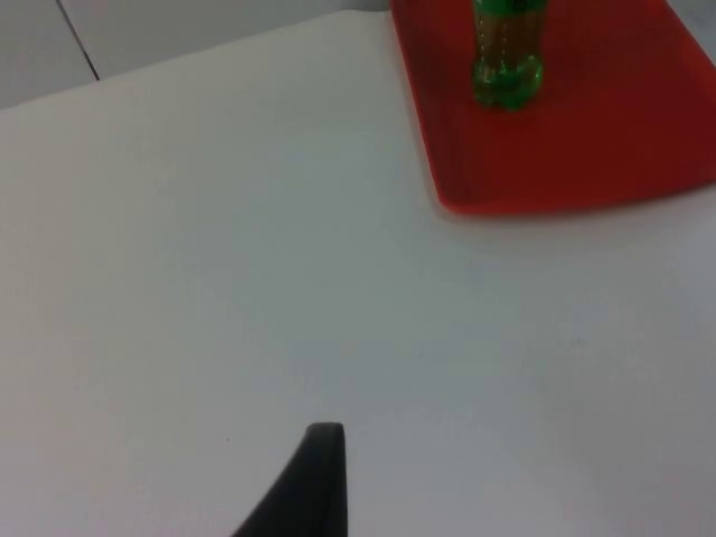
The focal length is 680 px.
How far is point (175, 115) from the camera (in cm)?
67.1
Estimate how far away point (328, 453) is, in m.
0.10
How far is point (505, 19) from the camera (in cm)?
53.8
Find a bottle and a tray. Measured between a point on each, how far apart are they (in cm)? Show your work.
Bottle: pixel (508, 64), depth ≈ 57.6 cm
Tray: pixel (618, 129), depth ≈ 57.6 cm
Gap across the image ≈ 10.6 cm
Depth gap = 57.6 - 57.6 = 0.0 cm
Total distance = √(gap across the image² + depth gap²) = √(10.6² + 0.0²) = 10.6 cm
